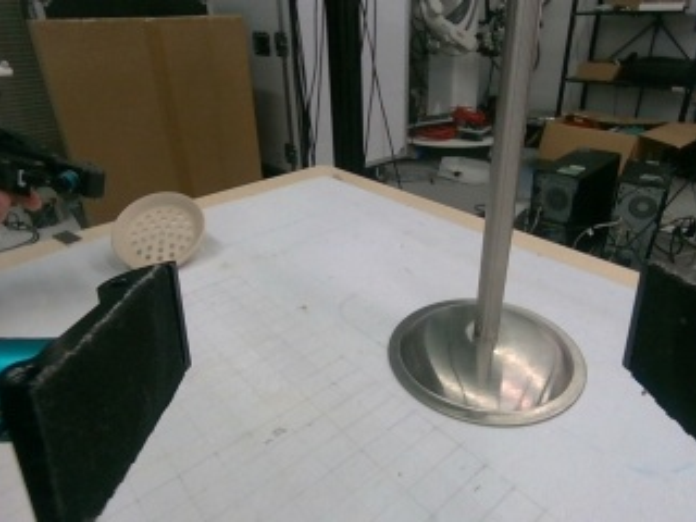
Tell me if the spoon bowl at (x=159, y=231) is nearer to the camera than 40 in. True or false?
true

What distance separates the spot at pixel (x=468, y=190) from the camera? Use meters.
2.609 m

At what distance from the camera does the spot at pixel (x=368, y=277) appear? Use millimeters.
479 mm

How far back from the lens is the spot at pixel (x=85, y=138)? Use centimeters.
175.7 cm

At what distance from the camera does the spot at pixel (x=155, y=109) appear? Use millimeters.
1860 mm

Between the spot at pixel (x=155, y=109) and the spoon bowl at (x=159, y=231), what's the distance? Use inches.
60.2 in

